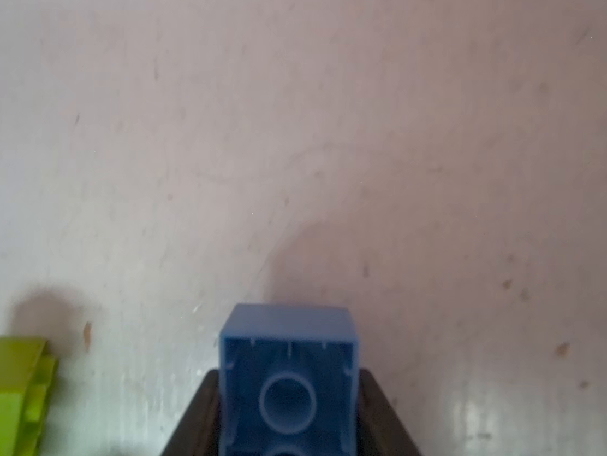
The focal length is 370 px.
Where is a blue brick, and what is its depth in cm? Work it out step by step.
Position in the image: (287, 348)
Edges: (220, 406), (356, 406)
Apparent size = 356 - 220 = 136 px
Actual size ~ 3.0 cm
Depth = focal length * actual size / apparent size = 370 * 3.0 / 136 = 8.2 cm
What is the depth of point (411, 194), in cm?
10.8
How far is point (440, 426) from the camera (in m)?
0.105
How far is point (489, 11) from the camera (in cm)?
10.4
